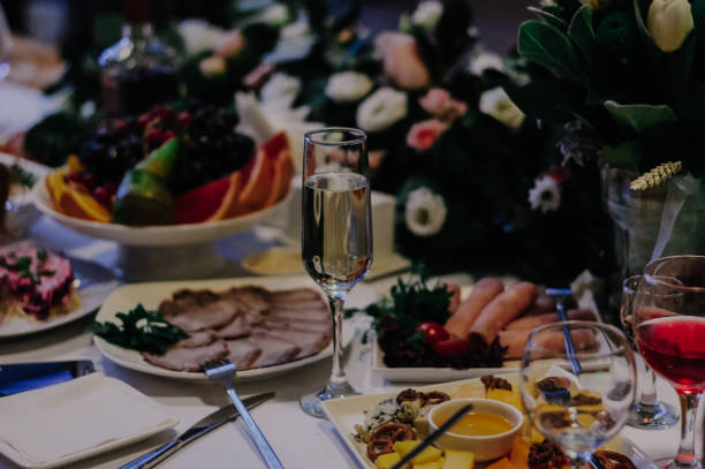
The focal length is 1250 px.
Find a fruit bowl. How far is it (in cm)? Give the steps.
Position in the image: (161, 241)
Endpoints: (35, 204), (281, 213)
Size in pixels = sqrt((281 - 35)**2 + (213 - 204)**2) = 246 px
True size ~ 25.4 cm
Depth = focal length * true size / size in pixels = 1250 * 25.4 / 246 = 129.1 cm
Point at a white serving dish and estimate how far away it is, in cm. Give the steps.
Position in the image: (167, 288)
Endpoints: (93, 337), (374, 300)
Size in pixels = sqrt((374 - 93)**2 + (337 - 300)**2) = 283 px
True size ~ 26.5 cm
Depth = focal length * true size / size in pixels = 1250 * 26.5 / 283 = 117.0 cm
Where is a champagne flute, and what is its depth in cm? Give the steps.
Position in the image: (335, 232)
Endpoints: (324, 416), (338, 128)
Size in pixels = sqrt((338 - 324)**2 + (416 - 128)**2) = 288 px
True size ~ 22.3 cm
Depth = focal length * true size / size in pixels = 1250 * 22.3 / 288 = 96.8 cm
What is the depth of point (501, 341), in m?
1.064
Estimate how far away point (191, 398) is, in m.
1.038
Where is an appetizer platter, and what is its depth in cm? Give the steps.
Position in the image: (220, 325)
Endpoints: (93, 330), (374, 297)
Size in pixels = sqrt((374 - 93)**2 + (330 - 297)**2) = 283 px
True size ~ 25.1 cm
Depth = focal length * true size / size in pixels = 1250 * 25.1 / 283 = 110.9 cm
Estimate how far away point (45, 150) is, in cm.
158.8
